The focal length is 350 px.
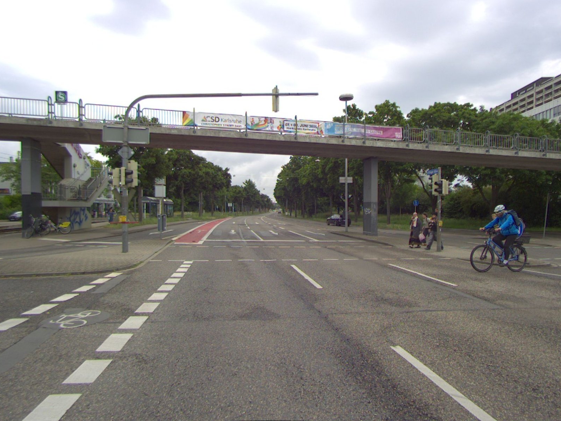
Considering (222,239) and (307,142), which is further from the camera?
(307,142)

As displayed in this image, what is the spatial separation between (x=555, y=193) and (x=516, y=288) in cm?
3865

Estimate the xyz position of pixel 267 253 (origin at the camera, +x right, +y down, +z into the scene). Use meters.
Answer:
(-0.47, 1.40, 11.84)

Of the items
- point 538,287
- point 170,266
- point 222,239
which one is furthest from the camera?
point 222,239

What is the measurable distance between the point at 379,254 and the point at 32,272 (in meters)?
10.1

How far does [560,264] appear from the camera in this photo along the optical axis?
10581mm

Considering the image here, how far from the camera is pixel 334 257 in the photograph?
10.9 meters

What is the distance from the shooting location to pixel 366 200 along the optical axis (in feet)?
74.4

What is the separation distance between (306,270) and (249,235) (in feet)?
35.1

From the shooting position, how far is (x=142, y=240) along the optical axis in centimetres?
1438

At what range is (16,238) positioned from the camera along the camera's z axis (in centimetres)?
1616

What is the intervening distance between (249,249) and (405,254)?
5553mm

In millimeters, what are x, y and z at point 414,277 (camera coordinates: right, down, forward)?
(3073, 1477, 7958)

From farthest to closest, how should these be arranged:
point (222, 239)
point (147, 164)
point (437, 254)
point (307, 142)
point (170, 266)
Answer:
point (147, 164), point (307, 142), point (222, 239), point (437, 254), point (170, 266)

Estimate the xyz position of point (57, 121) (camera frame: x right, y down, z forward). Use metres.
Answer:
(-11.21, -4.31, 17.19)

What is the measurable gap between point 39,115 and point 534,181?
3857 centimetres

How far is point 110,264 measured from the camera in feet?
27.6

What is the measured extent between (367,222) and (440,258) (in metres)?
11.3

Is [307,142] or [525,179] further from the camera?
[525,179]

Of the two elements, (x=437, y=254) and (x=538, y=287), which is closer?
(x=538, y=287)

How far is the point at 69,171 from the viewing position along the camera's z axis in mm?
23516

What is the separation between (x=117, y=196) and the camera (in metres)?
12.0

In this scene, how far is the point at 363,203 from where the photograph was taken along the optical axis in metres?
23.1
